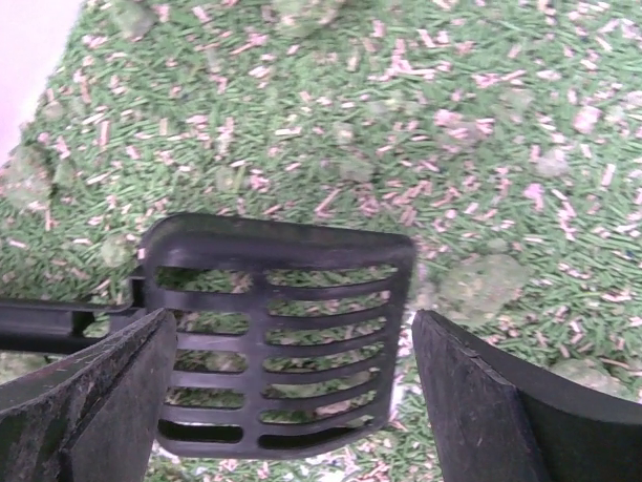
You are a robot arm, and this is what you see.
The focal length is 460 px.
How far does the black slotted scoop at (273, 424) sit to either side of the jaws in centimetres? Round it. Leave out the unit. Count right as positive.
=> -1
